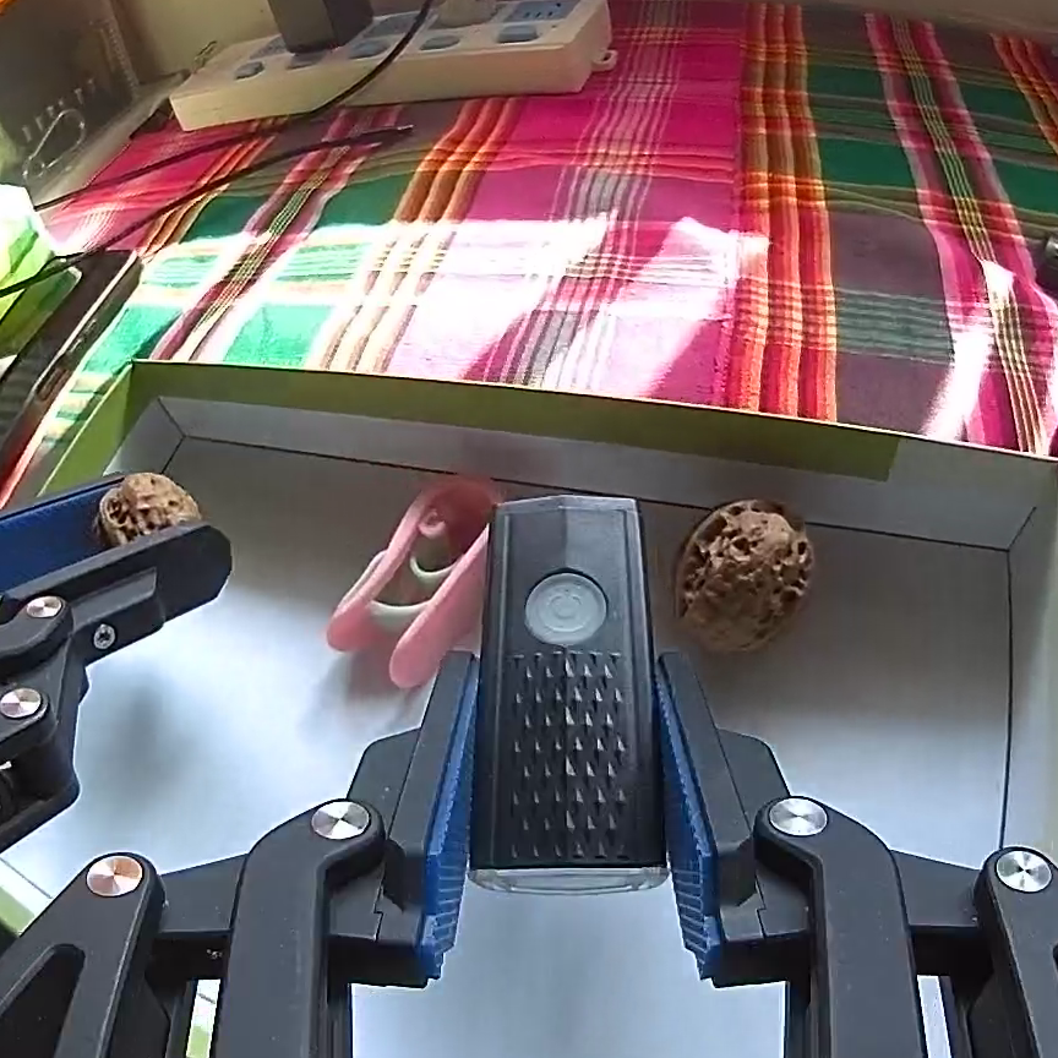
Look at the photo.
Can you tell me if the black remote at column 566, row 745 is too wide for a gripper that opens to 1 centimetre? yes
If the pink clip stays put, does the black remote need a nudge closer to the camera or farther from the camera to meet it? farther
